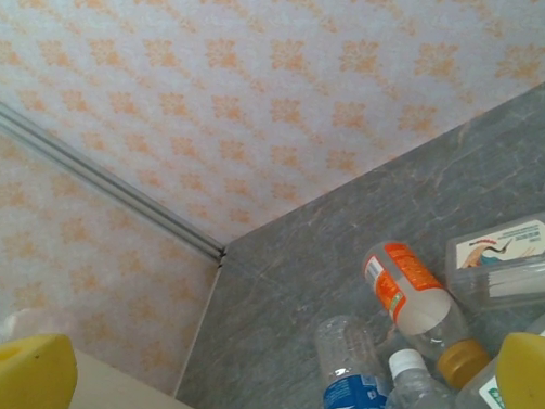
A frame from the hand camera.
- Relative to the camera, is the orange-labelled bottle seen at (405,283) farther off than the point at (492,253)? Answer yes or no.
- Yes
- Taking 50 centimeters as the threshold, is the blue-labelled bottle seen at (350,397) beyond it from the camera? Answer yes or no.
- No
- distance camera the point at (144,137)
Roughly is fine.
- Around 76 centimeters
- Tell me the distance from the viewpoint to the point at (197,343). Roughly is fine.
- Around 79 centimeters
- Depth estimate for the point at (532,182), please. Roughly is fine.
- Around 42 centimeters
